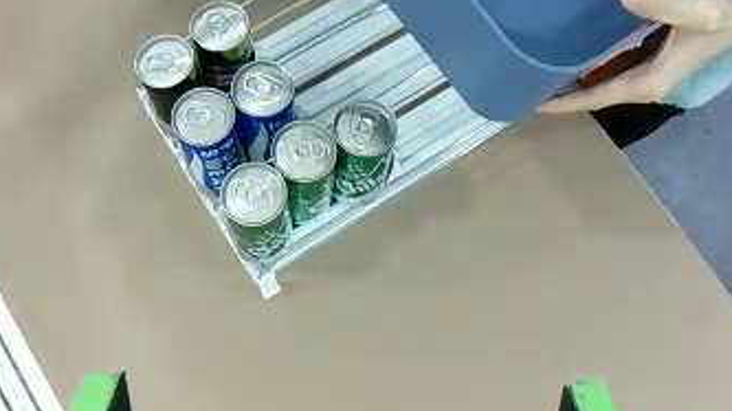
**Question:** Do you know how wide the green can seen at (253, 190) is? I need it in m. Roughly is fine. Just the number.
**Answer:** 0.05

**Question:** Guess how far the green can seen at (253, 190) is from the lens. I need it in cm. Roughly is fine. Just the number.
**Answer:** 61

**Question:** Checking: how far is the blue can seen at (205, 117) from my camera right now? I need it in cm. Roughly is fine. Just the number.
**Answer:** 63

